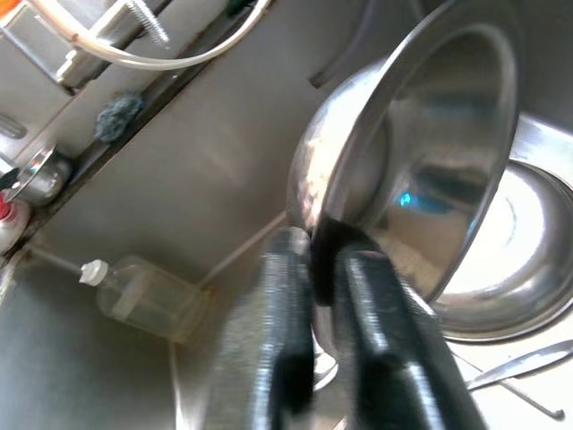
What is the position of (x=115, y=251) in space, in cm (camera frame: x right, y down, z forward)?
(-23.0, 4.8, 47.0)

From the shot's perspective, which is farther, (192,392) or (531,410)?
(192,392)

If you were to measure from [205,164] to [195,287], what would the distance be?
7.85 inches

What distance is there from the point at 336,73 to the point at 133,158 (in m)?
0.25

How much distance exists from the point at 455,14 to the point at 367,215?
4.11 inches

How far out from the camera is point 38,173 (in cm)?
39.6

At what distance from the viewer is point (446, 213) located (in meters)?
0.18

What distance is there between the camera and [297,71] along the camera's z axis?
40.7 cm

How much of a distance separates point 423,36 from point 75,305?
468 mm

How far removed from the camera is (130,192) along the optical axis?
42.9 cm

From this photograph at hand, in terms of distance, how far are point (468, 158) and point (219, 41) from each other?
0.29 meters

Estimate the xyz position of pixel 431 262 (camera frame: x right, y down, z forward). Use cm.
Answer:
(7.4, 2.5, 18.7)

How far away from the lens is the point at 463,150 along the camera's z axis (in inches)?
6.88

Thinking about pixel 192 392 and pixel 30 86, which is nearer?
pixel 30 86

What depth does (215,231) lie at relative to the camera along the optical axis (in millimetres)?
501

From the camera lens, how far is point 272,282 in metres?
0.07

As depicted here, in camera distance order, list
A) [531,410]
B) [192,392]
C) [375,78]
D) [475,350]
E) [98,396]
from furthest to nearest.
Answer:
[192,392] → [98,396] → [475,350] → [531,410] → [375,78]

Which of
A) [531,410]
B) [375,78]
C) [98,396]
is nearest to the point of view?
[375,78]

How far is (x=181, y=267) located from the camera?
20.38 inches

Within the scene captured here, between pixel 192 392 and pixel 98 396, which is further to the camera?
pixel 192 392

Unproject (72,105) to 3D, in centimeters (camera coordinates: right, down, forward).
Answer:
(-24.5, -12.3, 40.0)

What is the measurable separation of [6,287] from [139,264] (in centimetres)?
13.2

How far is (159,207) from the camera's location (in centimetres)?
45.4
